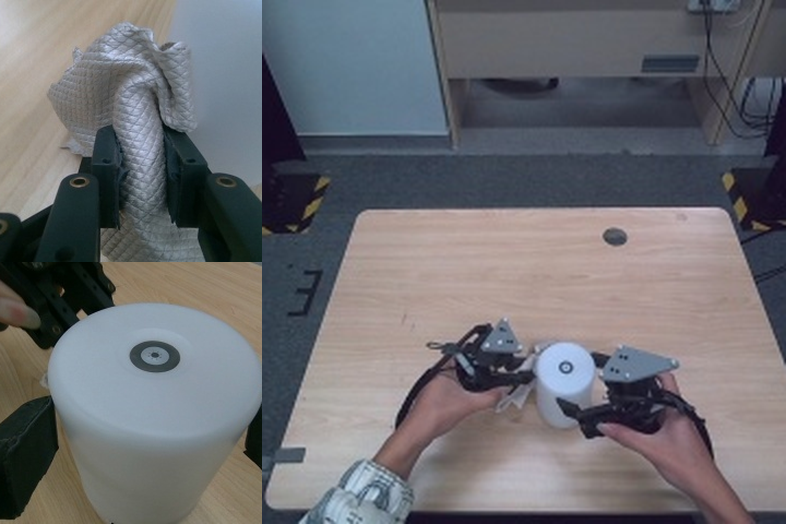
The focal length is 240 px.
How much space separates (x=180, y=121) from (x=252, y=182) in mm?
100

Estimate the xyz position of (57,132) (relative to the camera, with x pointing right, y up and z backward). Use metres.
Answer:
(-0.053, -0.001, -0.165)

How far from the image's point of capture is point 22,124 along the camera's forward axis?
166 mm

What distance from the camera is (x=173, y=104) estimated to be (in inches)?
3.53

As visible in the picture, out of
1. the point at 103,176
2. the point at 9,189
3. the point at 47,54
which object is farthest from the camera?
the point at 47,54

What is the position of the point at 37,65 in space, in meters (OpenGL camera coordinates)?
(-0.077, 0.054, -0.191)

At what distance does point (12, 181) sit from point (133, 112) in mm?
106

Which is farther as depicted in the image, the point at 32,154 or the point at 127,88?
the point at 32,154

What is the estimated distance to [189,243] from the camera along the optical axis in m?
0.09

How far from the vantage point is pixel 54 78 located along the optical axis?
7.36 inches

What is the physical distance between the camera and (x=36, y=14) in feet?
0.72

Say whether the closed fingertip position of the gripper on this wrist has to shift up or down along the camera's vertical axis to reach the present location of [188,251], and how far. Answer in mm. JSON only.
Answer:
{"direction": "down", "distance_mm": 37}

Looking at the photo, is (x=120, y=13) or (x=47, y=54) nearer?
(x=47, y=54)

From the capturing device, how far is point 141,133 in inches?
3.31

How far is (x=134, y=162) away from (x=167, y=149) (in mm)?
13

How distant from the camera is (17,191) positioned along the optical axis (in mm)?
145

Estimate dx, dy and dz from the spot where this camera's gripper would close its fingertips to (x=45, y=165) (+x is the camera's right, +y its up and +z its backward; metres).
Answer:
(-0.059, -0.015, -0.040)

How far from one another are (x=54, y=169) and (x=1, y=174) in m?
0.03

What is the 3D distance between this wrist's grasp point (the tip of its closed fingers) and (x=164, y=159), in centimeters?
3.0

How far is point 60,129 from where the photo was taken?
16.7 centimetres

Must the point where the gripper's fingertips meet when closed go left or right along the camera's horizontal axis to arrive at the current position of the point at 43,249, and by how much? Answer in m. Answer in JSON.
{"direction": "left", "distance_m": 0.019}

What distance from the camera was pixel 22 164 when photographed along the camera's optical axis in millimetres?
153

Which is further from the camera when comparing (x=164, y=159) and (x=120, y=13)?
(x=120, y=13)

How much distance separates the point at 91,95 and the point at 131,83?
2.0cm

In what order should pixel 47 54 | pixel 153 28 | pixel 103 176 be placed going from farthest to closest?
pixel 153 28
pixel 47 54
pixel 103 176

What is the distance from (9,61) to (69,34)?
0.06 metres

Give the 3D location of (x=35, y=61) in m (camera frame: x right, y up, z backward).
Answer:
(-0.080, 0.058, -0.193)
